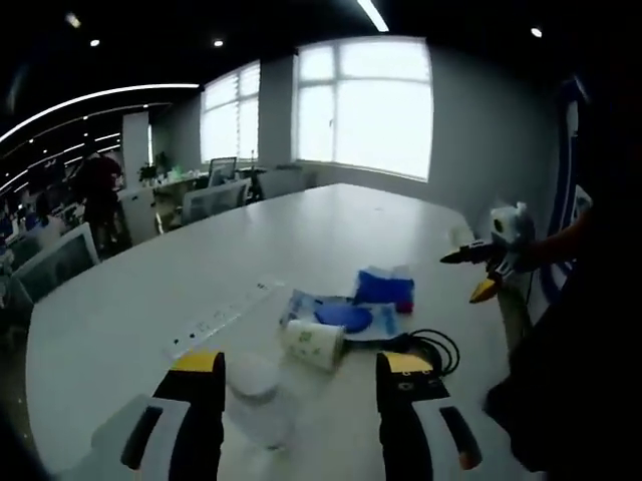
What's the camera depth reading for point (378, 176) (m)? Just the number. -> 2.11
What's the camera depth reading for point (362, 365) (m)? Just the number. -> 0.30
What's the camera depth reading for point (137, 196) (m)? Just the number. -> 2.08
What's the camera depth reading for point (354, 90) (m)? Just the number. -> 1.88
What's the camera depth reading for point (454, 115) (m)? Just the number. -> 1.35
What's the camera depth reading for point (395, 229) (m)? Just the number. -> 0.80
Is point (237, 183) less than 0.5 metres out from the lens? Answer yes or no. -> No
